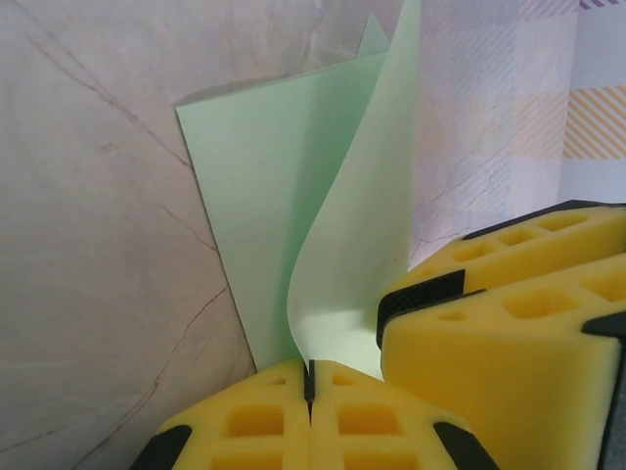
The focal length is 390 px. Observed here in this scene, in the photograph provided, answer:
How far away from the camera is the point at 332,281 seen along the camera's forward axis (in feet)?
0.33

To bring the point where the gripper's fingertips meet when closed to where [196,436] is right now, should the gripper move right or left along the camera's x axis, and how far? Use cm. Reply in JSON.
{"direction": "left", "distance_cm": 1.8}

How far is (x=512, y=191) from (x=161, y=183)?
10.33 inches

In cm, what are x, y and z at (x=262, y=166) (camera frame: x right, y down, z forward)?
(-0.9, -1.4, 7.9)

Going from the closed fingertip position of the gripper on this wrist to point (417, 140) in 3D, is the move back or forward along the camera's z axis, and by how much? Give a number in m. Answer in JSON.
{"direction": "forward", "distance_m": 0.041}

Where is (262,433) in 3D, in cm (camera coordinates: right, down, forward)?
(-0.8, 3.6, 7.1)

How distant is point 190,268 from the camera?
0.225ft

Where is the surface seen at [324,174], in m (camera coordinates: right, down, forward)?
(0.004, -0.015, 0.095)

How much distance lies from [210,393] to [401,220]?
0.08 meters

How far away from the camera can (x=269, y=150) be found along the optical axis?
0.262 ft

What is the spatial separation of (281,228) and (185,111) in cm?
3.3

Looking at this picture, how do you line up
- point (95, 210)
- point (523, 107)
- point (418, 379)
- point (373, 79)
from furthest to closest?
point (523, 107) → point (373, 79) → point (418, 379) → point (95, 210)

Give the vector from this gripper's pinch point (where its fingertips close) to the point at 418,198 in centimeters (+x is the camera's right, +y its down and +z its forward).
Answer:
(4.0, -4.9, 4.8)

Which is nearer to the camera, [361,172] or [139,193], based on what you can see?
[139,193]

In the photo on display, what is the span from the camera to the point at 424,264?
10.4cm

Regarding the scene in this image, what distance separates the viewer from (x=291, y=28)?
0.08m

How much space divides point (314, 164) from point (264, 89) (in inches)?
0.88

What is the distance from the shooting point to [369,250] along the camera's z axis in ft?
0.37

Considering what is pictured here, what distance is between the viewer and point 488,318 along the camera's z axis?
6.6 cm

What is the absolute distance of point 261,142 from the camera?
7.8cm

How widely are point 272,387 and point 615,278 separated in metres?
0.07

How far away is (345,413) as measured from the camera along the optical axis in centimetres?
6.9

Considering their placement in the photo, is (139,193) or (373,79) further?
(373,79)

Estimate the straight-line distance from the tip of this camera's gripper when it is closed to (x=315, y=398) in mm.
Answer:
24

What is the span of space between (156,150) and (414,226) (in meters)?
0.10

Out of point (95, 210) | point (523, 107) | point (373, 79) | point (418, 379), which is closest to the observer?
point (95, 210)

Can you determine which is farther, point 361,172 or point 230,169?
point 361,172
